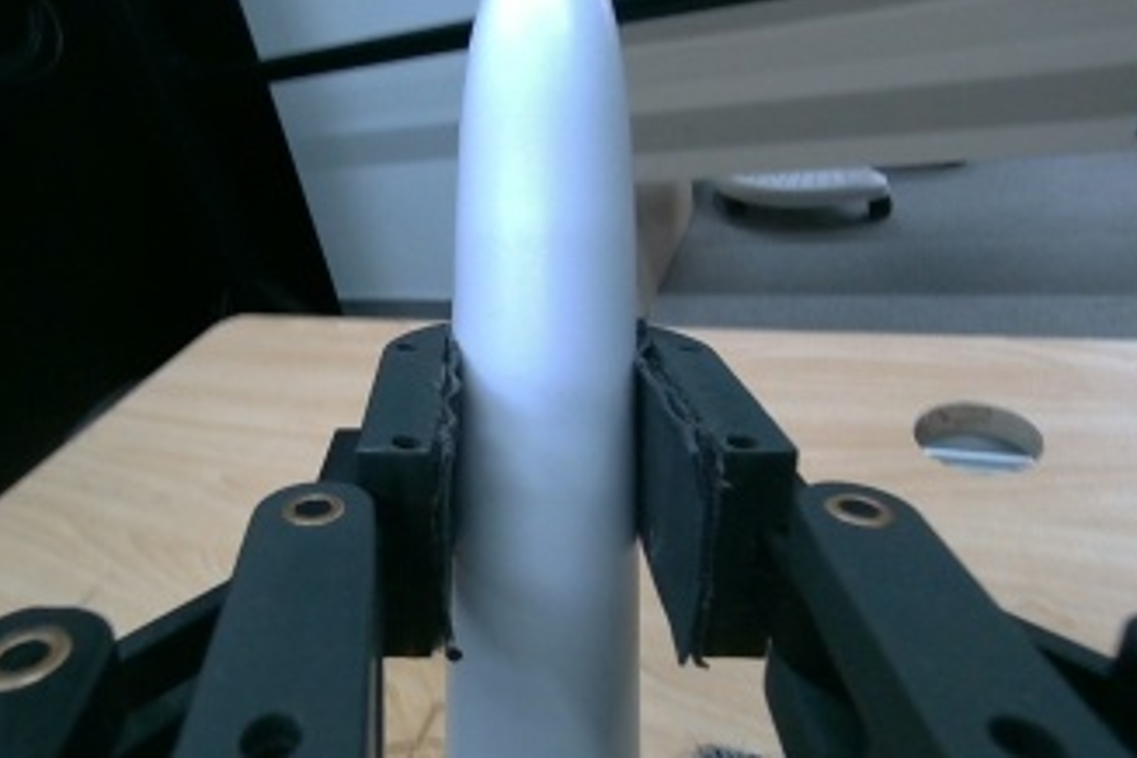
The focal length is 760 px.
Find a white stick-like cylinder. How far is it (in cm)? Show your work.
Pixel: (544, 679)
Edges: (460, 340), (631, 340)
Size in pixels = 631 − 460 = 171 px
True size ≈ 2.2 cm
Distance = focal length × true size / size in pixels = 760 × 2.2 / 171 = 9.8 cm
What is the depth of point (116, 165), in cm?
140.5
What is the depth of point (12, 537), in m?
0.450
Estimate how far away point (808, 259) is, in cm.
164.9
